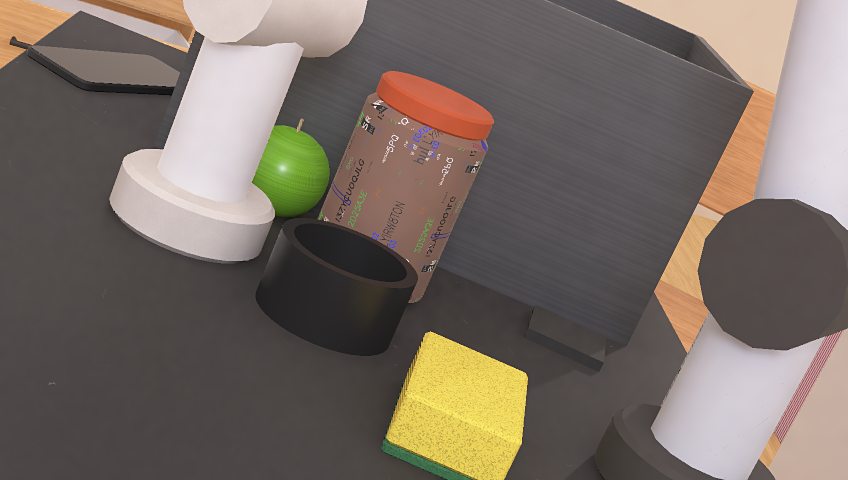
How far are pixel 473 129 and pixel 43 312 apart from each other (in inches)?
12.37

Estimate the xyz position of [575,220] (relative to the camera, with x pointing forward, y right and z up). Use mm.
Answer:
(1028, 116, 15)

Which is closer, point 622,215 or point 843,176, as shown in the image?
point 843,176

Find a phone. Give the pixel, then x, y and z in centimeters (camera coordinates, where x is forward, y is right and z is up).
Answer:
[107,70], at (114.9, -27.1, 14.5)

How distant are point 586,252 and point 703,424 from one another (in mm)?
284

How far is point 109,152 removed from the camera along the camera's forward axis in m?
0.98

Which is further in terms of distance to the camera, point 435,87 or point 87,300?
point 435,87

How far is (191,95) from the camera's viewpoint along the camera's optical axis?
2.805 feet

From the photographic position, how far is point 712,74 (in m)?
0.99

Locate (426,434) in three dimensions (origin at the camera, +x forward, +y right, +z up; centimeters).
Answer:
(70.8, 0.1, -10.3)

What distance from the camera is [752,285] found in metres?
0.74

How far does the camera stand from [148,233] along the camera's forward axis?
2.791 feet

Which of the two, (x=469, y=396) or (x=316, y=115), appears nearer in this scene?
(x=469, y=396)

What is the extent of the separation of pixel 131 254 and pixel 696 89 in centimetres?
43.4

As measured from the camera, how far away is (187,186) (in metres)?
0.86

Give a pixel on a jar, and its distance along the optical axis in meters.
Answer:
(409,169), 0.880 meters

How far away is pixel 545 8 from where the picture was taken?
98.6cm

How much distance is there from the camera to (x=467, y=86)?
1.01 metres

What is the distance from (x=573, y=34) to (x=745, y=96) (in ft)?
0.44
